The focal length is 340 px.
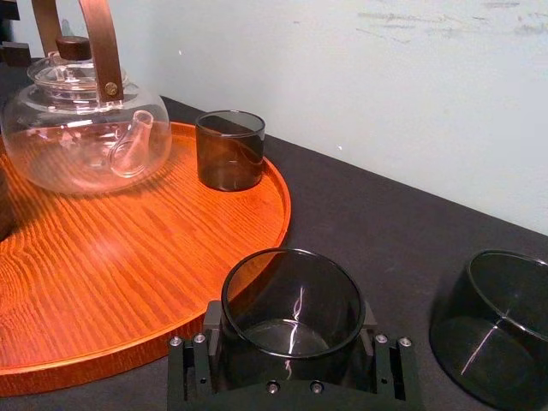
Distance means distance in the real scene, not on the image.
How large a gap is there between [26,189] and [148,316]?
0.661ft

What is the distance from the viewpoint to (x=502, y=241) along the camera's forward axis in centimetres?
31.4

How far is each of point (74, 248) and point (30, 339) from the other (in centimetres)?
7.8

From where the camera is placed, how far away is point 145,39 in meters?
0.570

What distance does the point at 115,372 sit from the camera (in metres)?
0.174

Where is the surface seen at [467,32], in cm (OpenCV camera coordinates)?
(17.8, -16.6, 31.0)

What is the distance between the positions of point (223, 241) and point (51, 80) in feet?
0.659

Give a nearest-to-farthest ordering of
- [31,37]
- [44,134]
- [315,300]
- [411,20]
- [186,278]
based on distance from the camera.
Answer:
[315,300], [186,278], [44,134], [411,20], [31,37]

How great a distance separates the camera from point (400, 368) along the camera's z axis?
0.470 feet

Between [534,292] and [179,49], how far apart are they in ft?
1.795

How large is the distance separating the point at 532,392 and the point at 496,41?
287mm

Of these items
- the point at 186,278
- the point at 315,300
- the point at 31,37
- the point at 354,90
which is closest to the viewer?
the point at 315,300

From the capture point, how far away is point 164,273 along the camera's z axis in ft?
0.775

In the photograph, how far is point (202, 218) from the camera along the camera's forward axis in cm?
29.6

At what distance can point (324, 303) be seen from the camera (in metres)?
0.185

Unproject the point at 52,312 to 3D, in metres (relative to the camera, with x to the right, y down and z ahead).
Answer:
(-0.135, 0.061, 0.202)

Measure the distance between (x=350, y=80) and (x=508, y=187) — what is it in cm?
20.3

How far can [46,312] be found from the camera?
0.661 ft

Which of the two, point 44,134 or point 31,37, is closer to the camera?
point 44,134

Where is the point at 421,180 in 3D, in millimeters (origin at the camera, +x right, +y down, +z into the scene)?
(170, -36, 391)

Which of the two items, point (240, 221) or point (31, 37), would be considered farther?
point (31, 37)

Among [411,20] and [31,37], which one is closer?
[411,20]

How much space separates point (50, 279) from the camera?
0.731 ft
